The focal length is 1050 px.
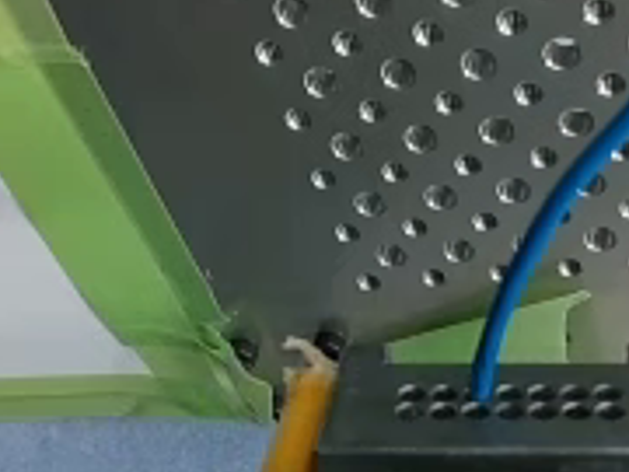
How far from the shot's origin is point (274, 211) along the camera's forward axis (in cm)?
30.1

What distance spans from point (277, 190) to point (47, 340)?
12.4cm

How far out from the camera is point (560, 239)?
0.283 m

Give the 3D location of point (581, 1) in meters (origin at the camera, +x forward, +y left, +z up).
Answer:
(0.231, -0.059, 0.053)

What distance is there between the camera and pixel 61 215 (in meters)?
0.325

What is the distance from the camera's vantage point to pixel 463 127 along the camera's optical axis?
264 millimetres

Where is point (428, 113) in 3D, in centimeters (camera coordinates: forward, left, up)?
(26.3, -2.8, 3.1)

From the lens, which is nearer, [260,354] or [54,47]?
[54,47]

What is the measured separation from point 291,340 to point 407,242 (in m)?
0.059

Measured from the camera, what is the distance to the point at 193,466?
424 mm

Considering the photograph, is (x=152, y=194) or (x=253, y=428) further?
(x=253, y=428)

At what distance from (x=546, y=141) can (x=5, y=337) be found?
0.688 feet

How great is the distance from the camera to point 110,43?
0.897 feet

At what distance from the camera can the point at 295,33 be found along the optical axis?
25.7cm

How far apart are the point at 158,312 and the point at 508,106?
0.472 feet

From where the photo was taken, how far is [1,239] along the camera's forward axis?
0.341 metres

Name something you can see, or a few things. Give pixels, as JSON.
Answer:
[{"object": "blue cable", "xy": [585, 159]}]
